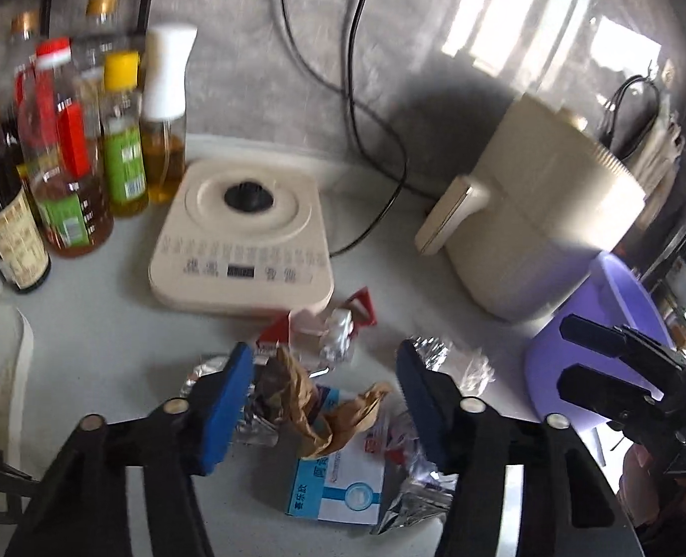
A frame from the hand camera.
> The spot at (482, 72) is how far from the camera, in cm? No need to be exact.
32
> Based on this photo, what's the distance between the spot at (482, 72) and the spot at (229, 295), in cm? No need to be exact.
43
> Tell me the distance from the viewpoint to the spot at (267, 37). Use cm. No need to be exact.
26
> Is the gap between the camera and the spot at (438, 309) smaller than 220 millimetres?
no
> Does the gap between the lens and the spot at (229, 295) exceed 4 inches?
yes
